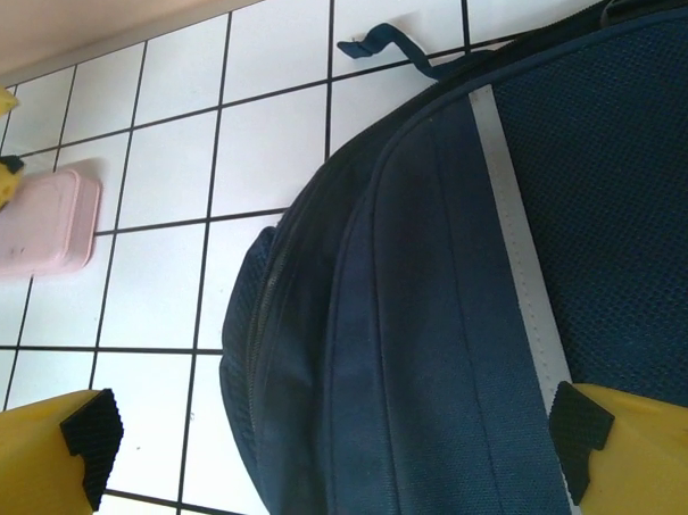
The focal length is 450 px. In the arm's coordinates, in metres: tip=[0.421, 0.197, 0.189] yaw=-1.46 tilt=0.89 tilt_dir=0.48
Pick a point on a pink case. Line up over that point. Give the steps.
Pink case: pixel (28, 225)
Spot straight below the gripper: (461, 408)
Error right in the image ≈ -0.352 m
Error up in the image ≈ 0.157 m
Image right, in the arm's axes = (cos(yaw), sin(yaw)) = (cos(-1.46), sin(-1.46)) = (0.111, -0.994)
Image up, in the arm's axes = (-sin(yaw), cos(yaw)) = (0.994, 0.111)
Move = error right * image right + error up * image up = -0.352 * (0.111, -0.994) + 0.157 * (0.994, 0.111) = (0.117, 0.367) m
Goal = tip + move = (0.421, 0.197) + (0.117, 0.367) = (0.538, 0.564) m
Distance to move = sqrt(0.117^2 + 0.367^2) = 0.385 m
Already lined up (within 0.02 m)? 0.385 >= 0.02, so no
